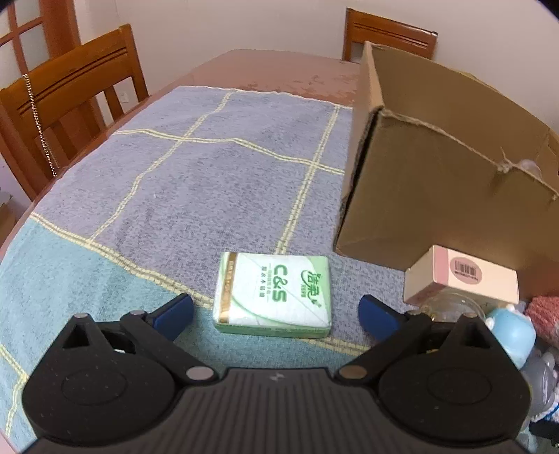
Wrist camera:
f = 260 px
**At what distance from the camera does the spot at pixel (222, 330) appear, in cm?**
I'd estimate 13.6 cm.

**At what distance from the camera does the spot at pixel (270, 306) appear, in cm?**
I'd estimate 13.4 cm.

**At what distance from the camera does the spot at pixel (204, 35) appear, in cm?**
I'd estimate 96.7 cm.

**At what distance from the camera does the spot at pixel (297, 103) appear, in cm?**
I'd estimate 30.7 cm.

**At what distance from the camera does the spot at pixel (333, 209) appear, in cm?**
I'd estimate 20.1 cm.

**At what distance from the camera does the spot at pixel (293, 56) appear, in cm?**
I'd estimate 49.5 cm.

